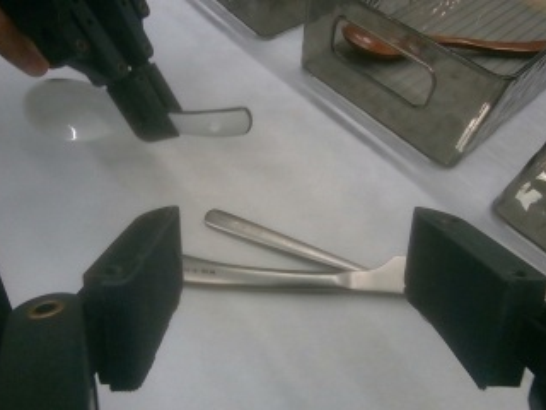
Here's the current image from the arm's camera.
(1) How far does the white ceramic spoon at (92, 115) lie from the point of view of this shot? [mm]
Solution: 274
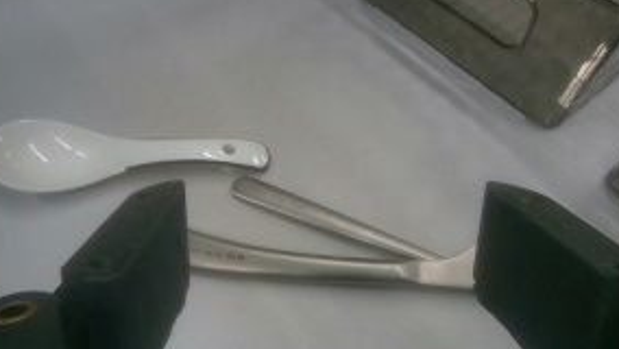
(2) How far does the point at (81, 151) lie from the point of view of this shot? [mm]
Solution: 228
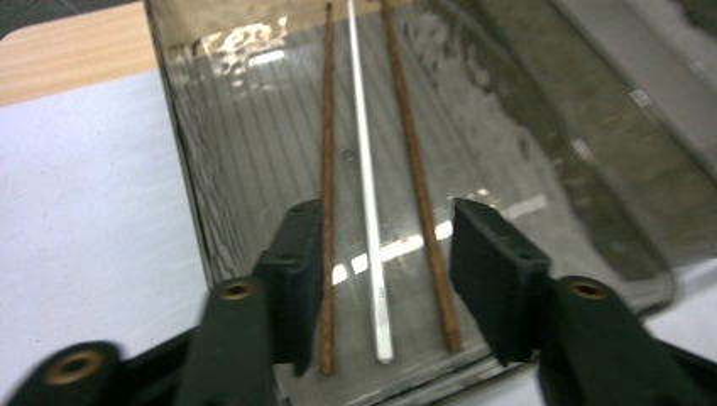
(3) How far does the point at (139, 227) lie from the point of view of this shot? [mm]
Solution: 206
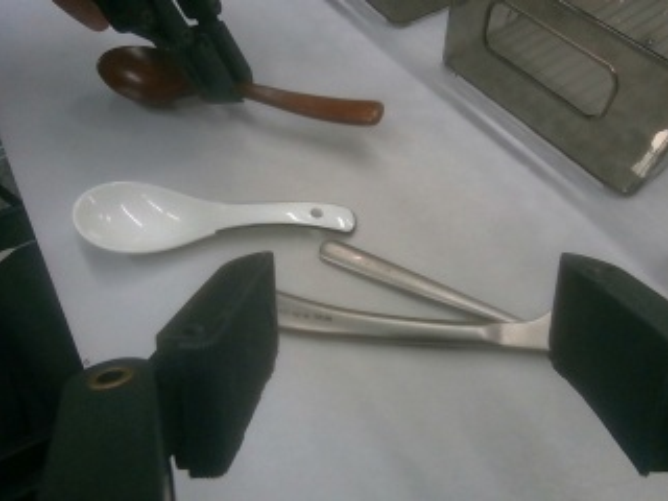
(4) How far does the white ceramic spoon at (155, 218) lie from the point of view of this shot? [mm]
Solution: 234
